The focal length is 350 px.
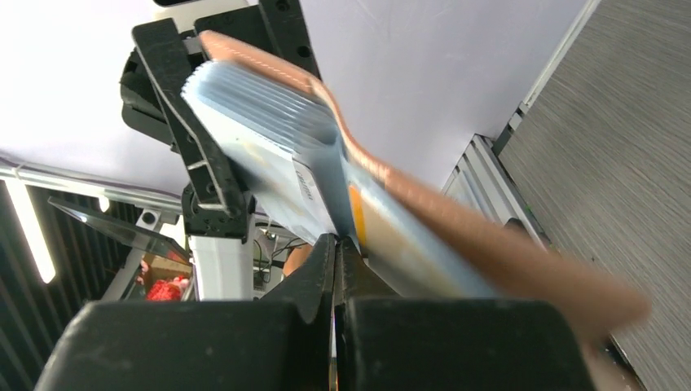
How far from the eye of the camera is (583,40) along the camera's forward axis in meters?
0.434

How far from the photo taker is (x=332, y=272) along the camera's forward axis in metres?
0.103

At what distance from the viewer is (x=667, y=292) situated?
0.288 metres

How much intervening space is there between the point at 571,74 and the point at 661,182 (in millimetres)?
194

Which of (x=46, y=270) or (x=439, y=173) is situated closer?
(x=439, y=173)

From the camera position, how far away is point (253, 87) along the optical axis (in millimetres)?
128

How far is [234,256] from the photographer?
33.4 cm

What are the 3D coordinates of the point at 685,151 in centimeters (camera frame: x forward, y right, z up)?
(29.7, 29.3, 4.1)

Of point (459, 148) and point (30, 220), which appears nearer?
point (459, 148)

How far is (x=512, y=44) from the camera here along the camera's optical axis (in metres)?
0.540

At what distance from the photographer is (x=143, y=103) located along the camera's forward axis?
265 mm

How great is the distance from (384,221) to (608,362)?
0.339m

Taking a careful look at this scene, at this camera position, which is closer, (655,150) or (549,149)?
(655,150)

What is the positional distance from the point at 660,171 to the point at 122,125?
0.749 meters

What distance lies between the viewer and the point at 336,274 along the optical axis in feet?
0.333

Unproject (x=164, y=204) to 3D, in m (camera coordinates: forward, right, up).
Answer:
(0.708, -0.357, -0.008)

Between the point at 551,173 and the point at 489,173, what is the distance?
135mm
